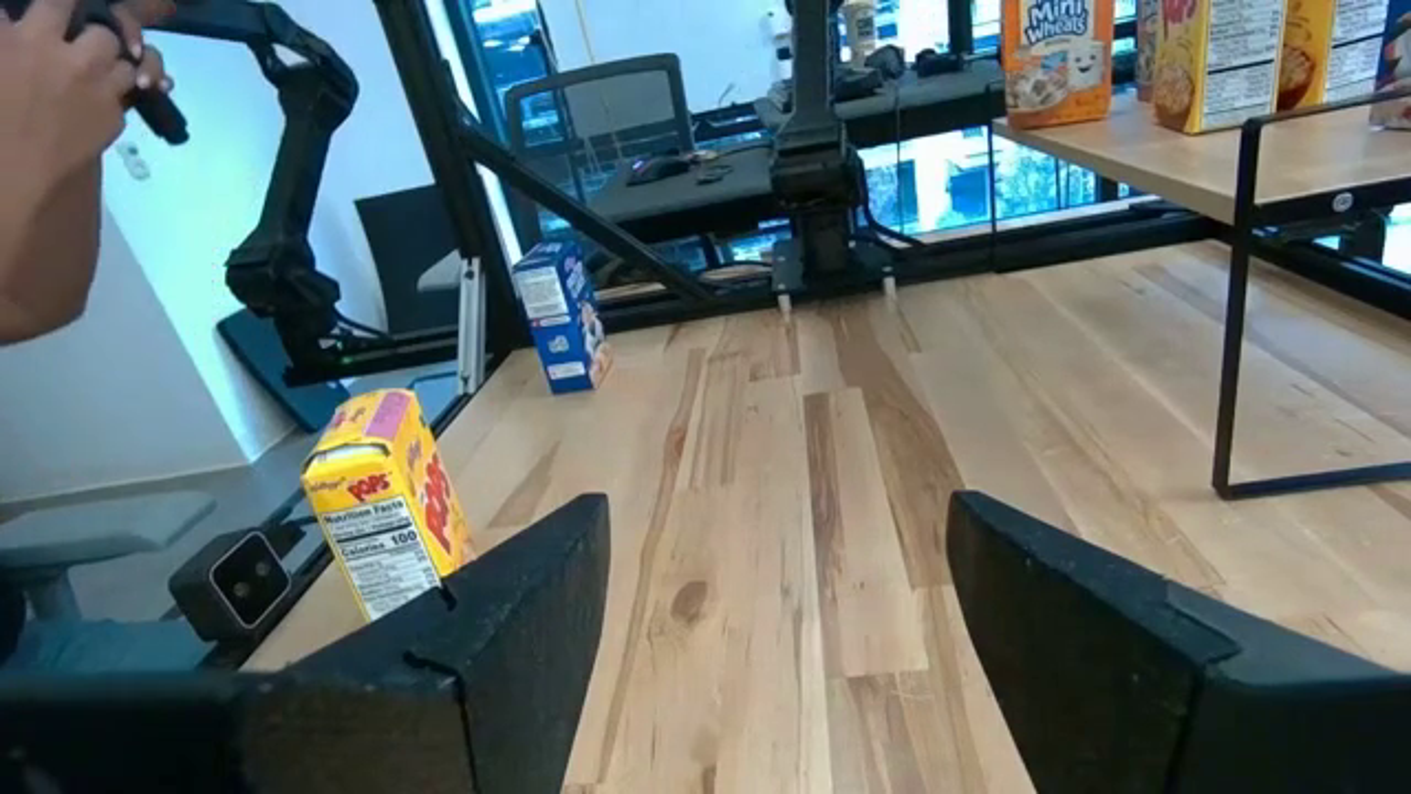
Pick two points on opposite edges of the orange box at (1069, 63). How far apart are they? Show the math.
Physical size ≈ 7.5 cm
Opposite edges: (1004, 63), (1110, 63)
Size in the image = 1110 - 1004 = 106 px
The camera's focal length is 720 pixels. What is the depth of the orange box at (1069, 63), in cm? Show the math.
Depth = focal length × physical size / size in the image = 720 × 7.5 / 106 = 50.9 cm
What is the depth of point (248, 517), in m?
2.389
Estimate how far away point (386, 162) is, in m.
3.368
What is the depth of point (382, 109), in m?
3.254
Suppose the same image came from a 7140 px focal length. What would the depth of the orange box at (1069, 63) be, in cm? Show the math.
Depth = focal length × physical size / size in the image = 7140 × 7.5 / 106 = 505.2 cm
